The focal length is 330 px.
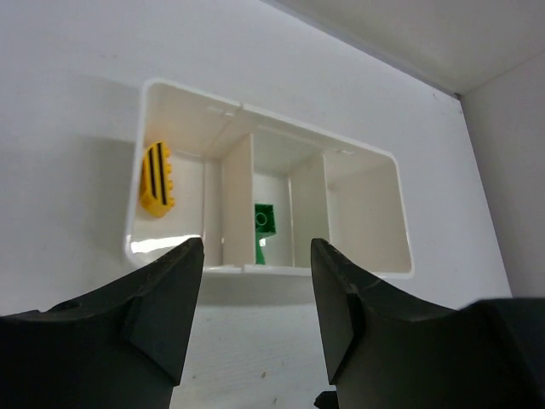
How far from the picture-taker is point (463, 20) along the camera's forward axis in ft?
1.89

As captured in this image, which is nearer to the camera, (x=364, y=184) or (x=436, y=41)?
(x=364, y=184)

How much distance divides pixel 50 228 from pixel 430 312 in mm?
285

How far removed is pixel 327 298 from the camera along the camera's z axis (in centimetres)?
11.0

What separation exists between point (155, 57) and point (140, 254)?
214 millimetres

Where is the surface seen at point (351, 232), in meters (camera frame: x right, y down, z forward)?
(0.094, 0.028, 0.408)

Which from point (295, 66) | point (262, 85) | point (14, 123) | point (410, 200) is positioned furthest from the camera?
point (410, 200)

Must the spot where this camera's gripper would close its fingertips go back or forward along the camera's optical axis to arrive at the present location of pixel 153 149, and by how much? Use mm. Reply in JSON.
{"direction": "forward", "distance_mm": 141}

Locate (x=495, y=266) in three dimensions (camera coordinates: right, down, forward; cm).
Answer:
(42.1, 10.9, 62.9)

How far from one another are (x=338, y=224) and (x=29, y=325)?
0.40 m

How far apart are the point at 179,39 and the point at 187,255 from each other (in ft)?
1.13

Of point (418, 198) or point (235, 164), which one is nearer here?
point (235, 164)

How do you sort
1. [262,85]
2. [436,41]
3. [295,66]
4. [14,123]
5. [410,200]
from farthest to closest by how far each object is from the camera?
1. [436,41]
2. [410,200]
3. [295,66]
4. [262,85]
5. [14,123]

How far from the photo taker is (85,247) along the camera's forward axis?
270 millimetres

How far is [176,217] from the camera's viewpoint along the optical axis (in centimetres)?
31.6

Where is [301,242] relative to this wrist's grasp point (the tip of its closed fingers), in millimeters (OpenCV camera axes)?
(36, 20, 215)

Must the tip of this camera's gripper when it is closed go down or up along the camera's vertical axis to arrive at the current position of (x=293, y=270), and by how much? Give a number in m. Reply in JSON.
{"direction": "down", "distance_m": 0.032}

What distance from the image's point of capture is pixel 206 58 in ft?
1.29

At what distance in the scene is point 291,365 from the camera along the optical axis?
13.40 inches

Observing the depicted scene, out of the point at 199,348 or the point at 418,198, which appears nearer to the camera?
the point at 199,348

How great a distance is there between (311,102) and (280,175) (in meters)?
0.14

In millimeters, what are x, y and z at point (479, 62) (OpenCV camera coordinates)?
(425, -305, 684)

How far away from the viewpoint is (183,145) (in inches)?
12.74

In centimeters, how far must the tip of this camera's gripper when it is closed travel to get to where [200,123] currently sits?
18.1

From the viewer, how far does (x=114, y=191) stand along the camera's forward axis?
0.29 metres

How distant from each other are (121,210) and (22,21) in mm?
190

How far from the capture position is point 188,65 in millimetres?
377
